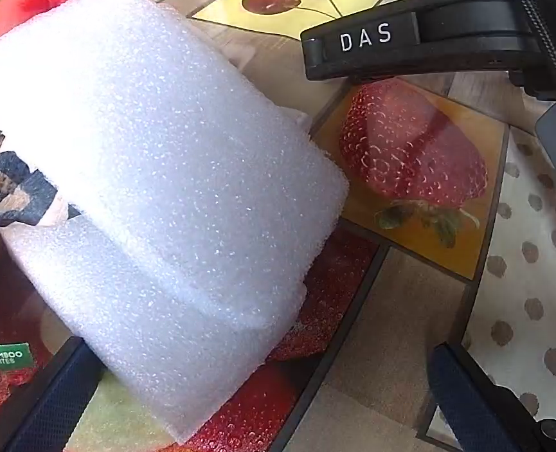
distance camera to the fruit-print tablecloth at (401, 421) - 10.1 centimetres
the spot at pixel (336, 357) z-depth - 11.3 centimetres
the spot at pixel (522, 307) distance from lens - 11.9 centimetres
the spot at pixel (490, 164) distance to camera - 15.7 centimetres
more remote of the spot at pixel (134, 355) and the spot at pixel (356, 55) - the spot at pixel (356, 55)
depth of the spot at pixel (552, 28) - 6.4 centimetres
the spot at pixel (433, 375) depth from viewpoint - 10.5 centimetres
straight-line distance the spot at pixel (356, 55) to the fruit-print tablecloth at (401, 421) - 11.4 centimetres
